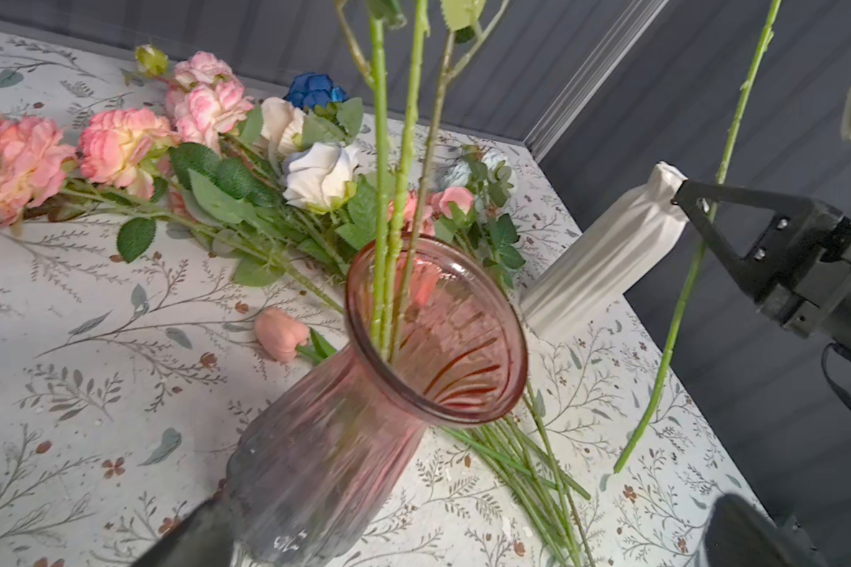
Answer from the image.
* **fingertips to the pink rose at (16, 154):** 39.2 cm.
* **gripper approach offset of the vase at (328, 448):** 11.7 cm.
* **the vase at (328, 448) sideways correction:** 7.0 cm left.
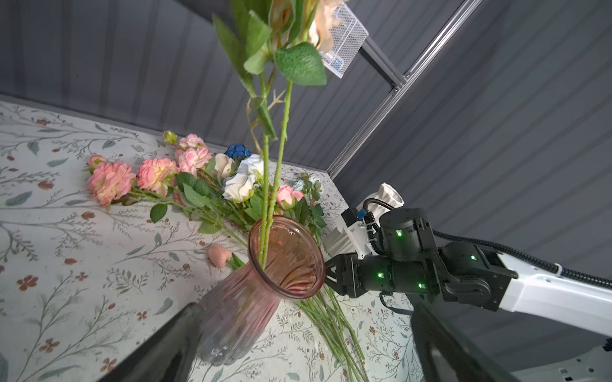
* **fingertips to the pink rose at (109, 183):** 39.5 cm.
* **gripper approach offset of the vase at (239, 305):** 10.7 cm.
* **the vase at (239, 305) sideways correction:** 7.6 cm left.
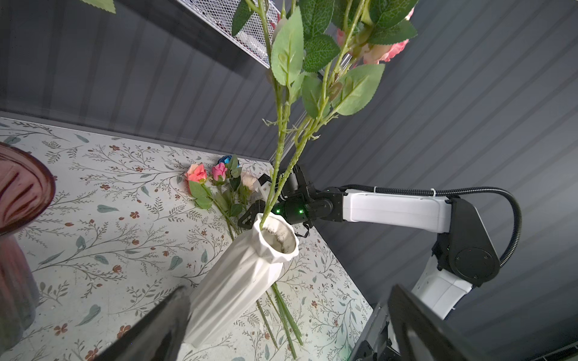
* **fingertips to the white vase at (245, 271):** 17.6 cm.
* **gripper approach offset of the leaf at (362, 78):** 14.5 cm.
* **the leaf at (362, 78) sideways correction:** 7.0 cm right.
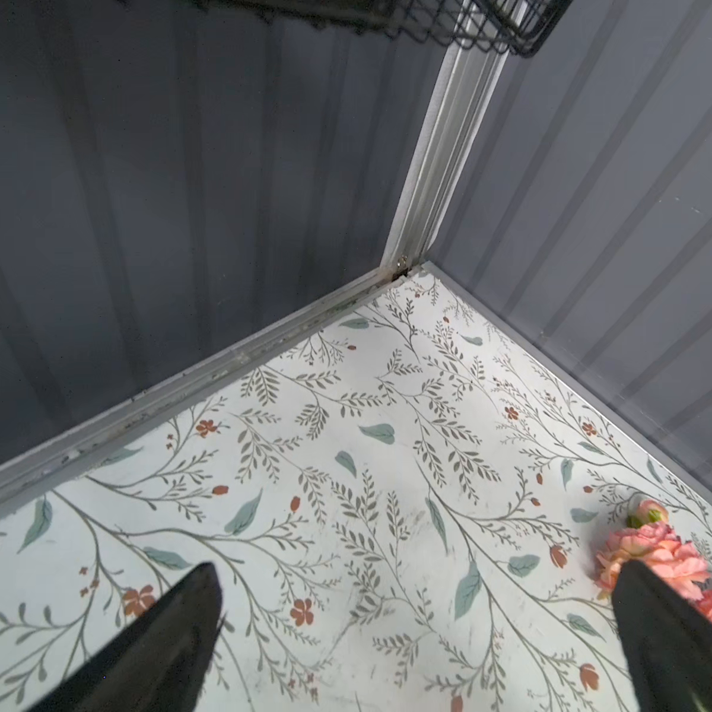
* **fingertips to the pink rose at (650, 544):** 27.4 cm.
